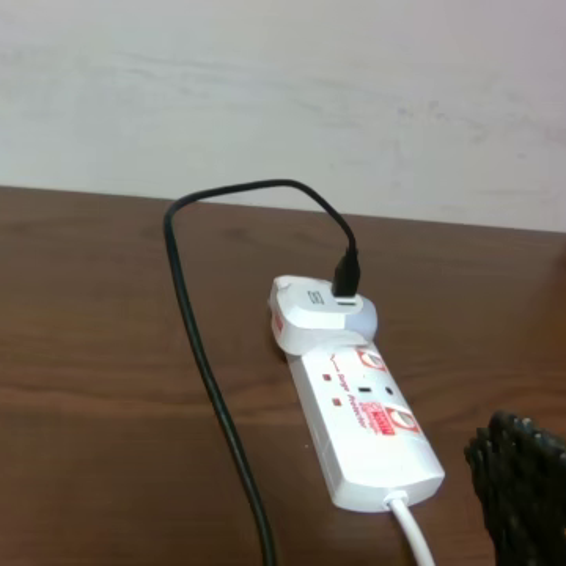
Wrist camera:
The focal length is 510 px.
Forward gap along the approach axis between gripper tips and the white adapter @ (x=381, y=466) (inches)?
It's 5.4 in.
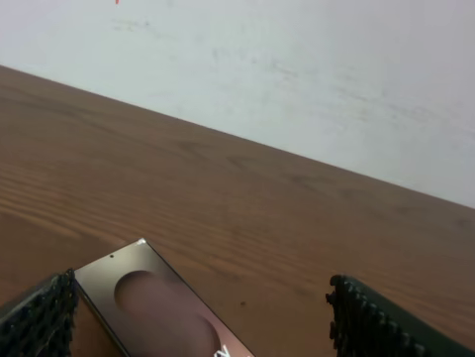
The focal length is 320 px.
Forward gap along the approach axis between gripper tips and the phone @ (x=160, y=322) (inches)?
It's 4.1 in.
